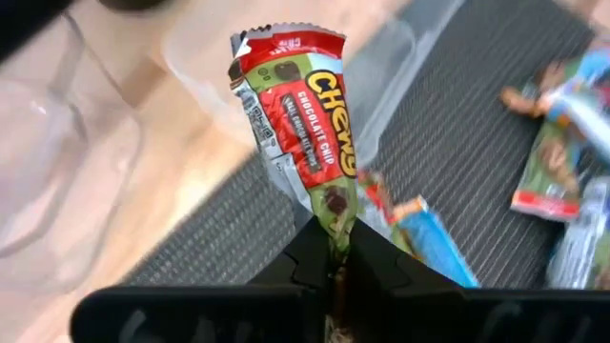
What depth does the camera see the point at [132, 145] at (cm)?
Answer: 24.5
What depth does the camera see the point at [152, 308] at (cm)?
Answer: 3.4
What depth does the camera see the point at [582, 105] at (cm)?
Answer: 25.1
